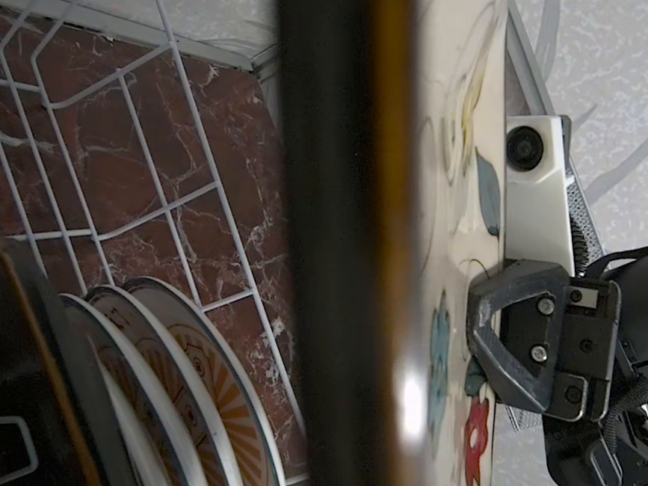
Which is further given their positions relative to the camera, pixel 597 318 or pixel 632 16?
pixel 632 16

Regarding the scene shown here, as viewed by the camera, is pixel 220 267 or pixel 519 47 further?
pixel 519 47

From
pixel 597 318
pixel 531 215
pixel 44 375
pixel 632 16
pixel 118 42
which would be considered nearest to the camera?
pixel 44 375

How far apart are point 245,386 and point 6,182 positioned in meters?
0.253

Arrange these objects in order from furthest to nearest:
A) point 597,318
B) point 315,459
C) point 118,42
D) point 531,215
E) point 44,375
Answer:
point 118,42
point 531,215
point 597,318
point 44,375
point 315,459

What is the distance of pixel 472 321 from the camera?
0.188 m

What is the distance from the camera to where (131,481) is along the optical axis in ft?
0.522

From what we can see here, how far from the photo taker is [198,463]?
217 millimetres

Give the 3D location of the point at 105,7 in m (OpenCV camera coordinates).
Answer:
(-0.228, -0.233, 0.560)

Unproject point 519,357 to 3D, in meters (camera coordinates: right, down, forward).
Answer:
(0.094, 0.051, 0.231)

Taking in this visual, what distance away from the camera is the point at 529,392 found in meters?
0.221

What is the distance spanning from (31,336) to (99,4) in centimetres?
49.7

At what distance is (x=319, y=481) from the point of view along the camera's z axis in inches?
3.21

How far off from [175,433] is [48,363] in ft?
0.249

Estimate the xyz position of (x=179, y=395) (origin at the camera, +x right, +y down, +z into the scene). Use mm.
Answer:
(-64, 64, 235)

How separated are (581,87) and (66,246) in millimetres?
642

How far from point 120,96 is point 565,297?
45.7 cm

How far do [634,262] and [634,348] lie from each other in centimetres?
5.0

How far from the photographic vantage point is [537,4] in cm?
67.3

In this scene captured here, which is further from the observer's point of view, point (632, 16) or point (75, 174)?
point (632, 16)

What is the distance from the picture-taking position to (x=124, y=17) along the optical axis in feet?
1.935

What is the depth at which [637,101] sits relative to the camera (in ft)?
2.097

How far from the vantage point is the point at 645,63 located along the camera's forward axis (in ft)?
2.066
